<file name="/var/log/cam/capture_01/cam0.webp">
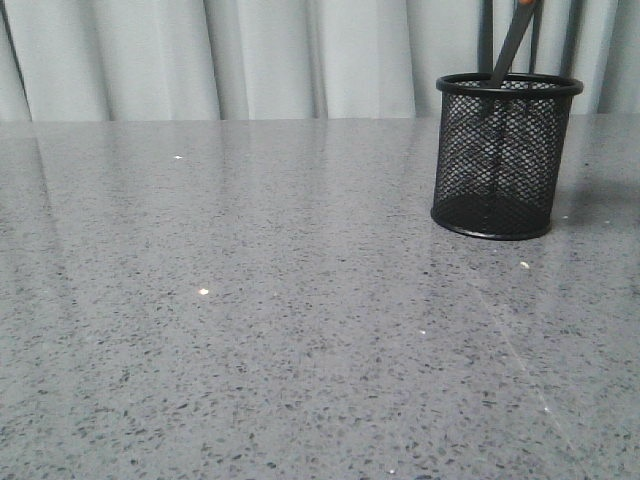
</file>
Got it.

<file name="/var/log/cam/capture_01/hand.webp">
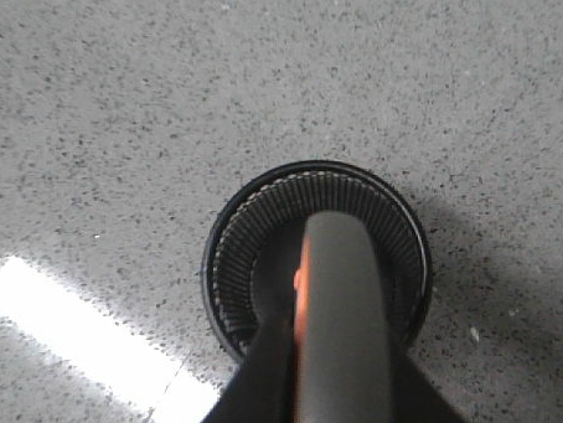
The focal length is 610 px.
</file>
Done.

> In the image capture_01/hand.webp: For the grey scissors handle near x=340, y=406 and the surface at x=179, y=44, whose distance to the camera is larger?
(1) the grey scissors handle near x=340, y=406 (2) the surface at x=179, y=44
2
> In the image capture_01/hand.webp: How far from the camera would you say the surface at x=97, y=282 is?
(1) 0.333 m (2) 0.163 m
1
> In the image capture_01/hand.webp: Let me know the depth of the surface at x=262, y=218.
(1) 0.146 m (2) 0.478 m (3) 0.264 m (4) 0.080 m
3
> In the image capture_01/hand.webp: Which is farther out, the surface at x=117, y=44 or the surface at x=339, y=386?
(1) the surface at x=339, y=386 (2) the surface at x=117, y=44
2
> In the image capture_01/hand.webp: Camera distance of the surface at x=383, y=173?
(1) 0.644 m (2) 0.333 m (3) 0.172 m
2
